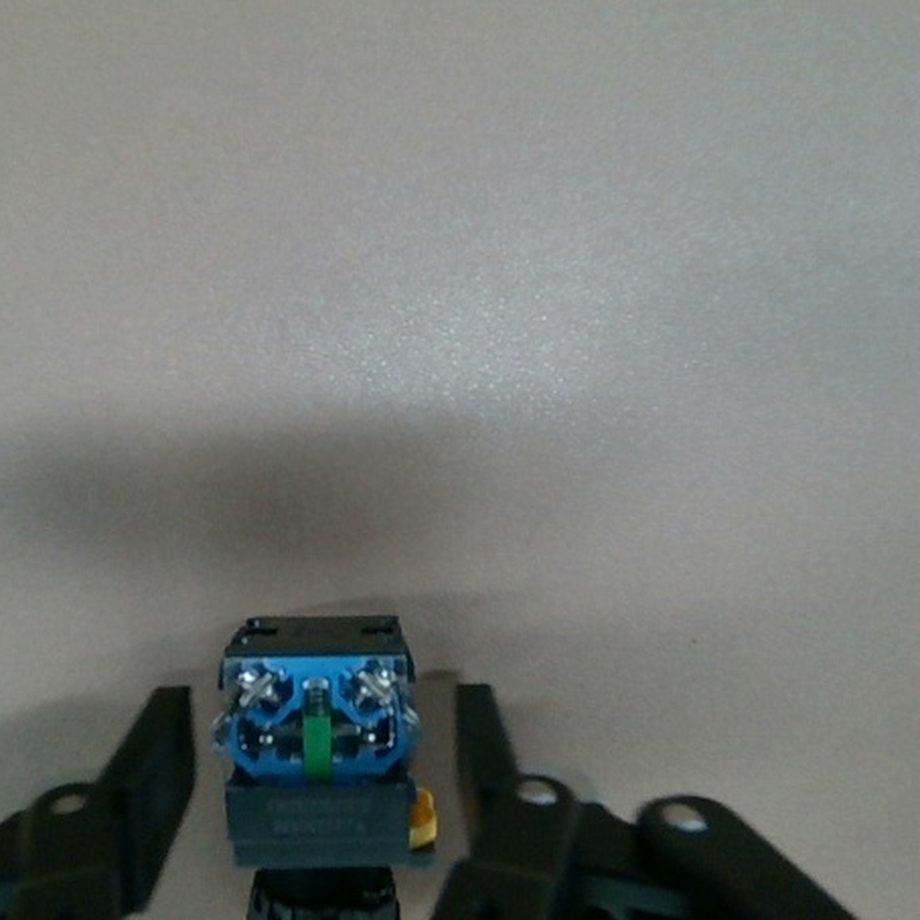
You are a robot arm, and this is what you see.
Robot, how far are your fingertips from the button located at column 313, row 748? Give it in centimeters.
3.2 centimeters
